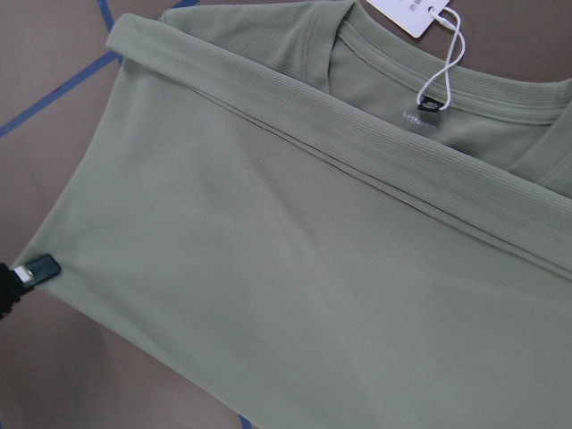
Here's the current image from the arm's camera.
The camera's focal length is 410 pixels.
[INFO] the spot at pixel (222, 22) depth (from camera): 340 millimeters.
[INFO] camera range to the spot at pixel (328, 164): 323 millimeters.
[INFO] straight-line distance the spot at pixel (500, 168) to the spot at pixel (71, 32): 408 millimeters.
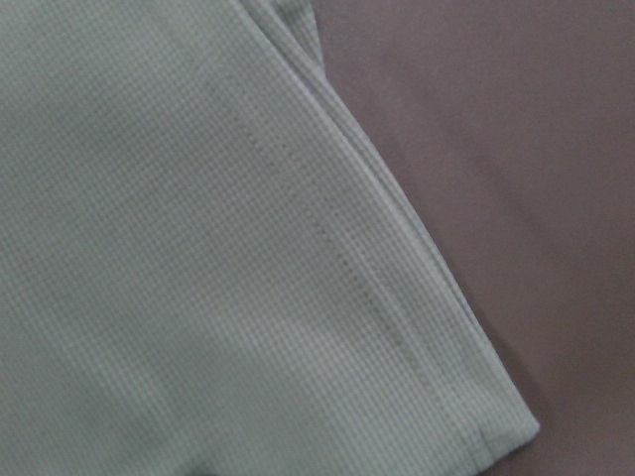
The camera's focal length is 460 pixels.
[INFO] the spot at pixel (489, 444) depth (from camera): 132 millimeters.
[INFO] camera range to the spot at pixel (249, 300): 136 millimeters.
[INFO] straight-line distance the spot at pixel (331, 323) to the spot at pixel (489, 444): 57 millimeters.
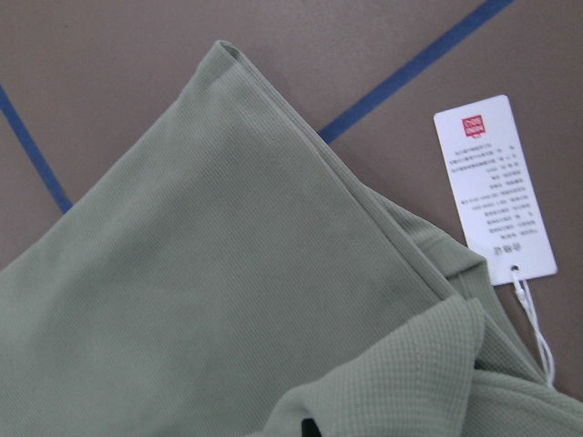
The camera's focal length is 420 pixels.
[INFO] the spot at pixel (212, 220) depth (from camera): 263 millimeters.
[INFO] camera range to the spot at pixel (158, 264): 270 millimeters.
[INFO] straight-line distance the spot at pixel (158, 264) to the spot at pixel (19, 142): 144 millimeters.
